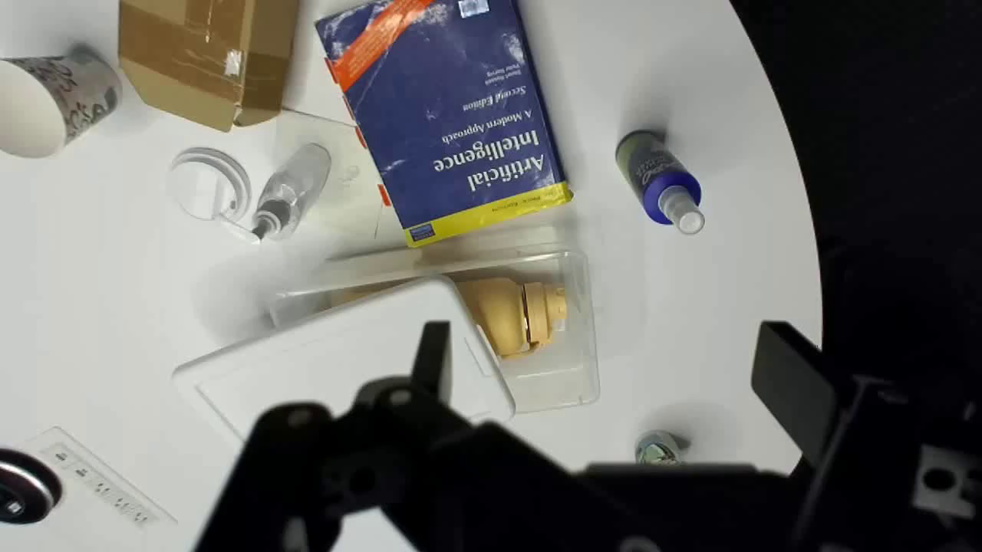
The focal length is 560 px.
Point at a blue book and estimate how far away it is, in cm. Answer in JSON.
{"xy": [427, 56], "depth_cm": 52.9}
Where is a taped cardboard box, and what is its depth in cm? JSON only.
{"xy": [205, 48], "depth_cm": 51.1}
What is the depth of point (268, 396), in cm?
62.5
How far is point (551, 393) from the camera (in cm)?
70.6
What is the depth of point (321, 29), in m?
0.516
